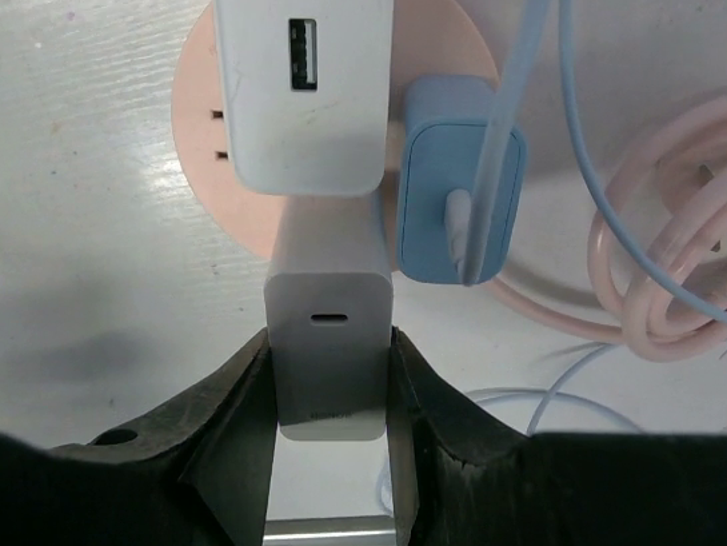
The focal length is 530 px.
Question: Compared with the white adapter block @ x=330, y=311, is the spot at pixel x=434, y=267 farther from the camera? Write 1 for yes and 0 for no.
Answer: 1

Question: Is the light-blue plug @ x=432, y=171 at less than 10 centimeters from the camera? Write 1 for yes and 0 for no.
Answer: 0

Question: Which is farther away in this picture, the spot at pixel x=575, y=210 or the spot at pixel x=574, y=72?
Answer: The spot at pixel x=575, y=210.

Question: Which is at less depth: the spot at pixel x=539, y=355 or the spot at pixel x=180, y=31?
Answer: The spot at pixel x=180, y=31.

